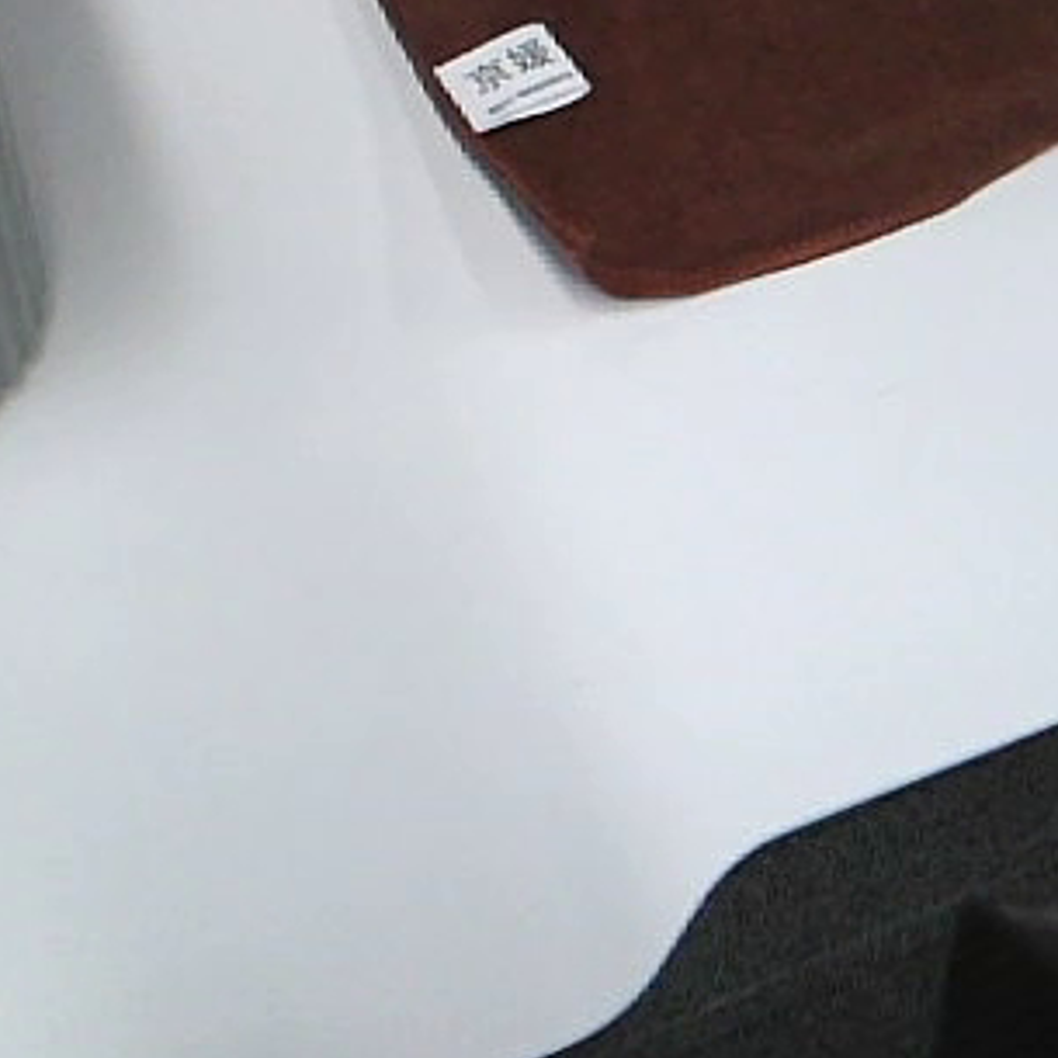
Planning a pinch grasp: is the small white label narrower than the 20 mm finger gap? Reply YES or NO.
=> NO.
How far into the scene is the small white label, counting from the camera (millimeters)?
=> From the lens, the small white label is about 445 mm away.
